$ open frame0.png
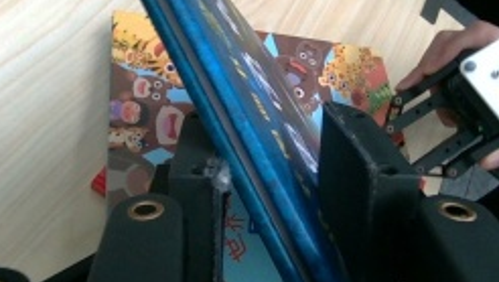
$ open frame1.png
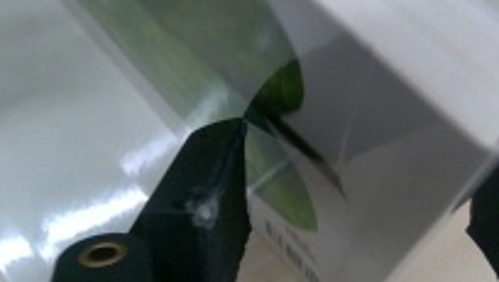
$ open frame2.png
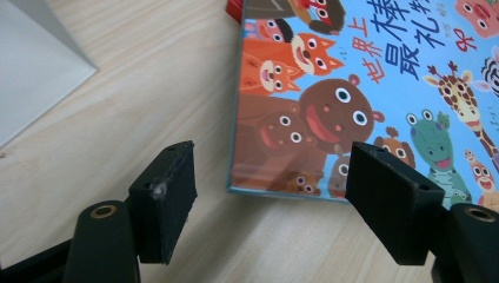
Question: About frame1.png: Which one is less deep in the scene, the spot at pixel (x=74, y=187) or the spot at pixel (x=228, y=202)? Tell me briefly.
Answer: Looks like the spot at pixel (x=228, y=202).

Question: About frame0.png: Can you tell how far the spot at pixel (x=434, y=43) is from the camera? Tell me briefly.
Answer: Roughly 334 mm from the viewpoint.

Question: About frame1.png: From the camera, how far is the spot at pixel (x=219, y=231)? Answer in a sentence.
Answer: It's about 78 mm away.

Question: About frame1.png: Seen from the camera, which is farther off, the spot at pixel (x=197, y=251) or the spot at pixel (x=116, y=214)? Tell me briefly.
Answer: Farther: the spot at pixel (x=116, y=214)

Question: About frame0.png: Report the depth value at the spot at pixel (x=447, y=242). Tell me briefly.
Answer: Somewhere near 65 mm.

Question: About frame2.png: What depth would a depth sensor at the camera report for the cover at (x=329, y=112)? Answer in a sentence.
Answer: It's about 138 mm away.

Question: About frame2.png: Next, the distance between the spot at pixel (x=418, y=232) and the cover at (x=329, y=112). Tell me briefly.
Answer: Somewhere around 80 mm.

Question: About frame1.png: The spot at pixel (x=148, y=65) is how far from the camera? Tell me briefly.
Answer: 168 mm from the camera.

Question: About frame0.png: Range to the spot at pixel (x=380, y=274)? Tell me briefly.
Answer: 79 mm, roughly.

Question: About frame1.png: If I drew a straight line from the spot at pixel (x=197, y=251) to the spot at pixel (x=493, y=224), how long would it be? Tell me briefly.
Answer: About 52 mm apart.

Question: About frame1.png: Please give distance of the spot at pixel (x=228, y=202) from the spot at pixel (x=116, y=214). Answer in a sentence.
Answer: It comes to 104 mm.

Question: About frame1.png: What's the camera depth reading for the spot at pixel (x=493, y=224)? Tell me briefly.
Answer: Maybe 89 mm.

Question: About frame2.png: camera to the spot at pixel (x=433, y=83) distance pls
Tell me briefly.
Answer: Roughly 169 mm from the viewpoint.

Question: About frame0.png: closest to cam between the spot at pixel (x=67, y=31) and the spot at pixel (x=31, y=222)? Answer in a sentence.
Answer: The spot at pixel (x=31, y=222) is nearer the lens.

